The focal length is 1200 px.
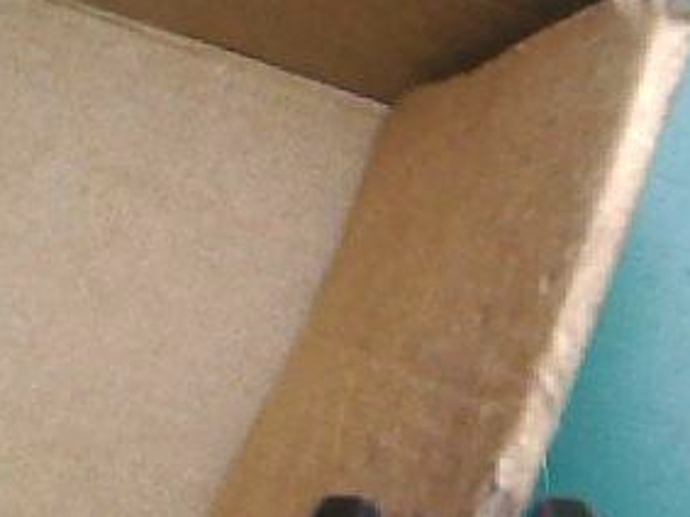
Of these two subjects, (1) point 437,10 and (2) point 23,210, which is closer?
(1) point 437,10

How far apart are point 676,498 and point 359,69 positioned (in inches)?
3.70

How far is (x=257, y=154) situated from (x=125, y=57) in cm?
3.2

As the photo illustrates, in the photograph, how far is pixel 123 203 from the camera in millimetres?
230

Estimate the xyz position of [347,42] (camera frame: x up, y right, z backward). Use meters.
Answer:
(0.035, 0.000, -0.196)

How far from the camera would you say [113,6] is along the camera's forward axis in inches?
8.98

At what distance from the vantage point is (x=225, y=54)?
0.227m

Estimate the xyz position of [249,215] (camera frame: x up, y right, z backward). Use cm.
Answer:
(0.8, -1.7, -22.4)

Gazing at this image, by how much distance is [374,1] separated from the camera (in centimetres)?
17.6

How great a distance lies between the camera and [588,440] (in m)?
0.215

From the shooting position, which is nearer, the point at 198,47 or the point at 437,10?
the point at 437,10

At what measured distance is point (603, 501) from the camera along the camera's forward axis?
213 millimetres

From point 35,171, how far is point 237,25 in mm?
52

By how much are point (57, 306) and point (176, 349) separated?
25 mm

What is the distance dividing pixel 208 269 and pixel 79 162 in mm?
33

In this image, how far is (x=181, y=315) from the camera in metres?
0.225

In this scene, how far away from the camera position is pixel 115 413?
22.5 centimetres

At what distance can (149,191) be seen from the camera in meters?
0.229

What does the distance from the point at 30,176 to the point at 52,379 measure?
0.039 meters

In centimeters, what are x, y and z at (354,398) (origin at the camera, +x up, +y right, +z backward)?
(-1.9, 0.1, -16.7)
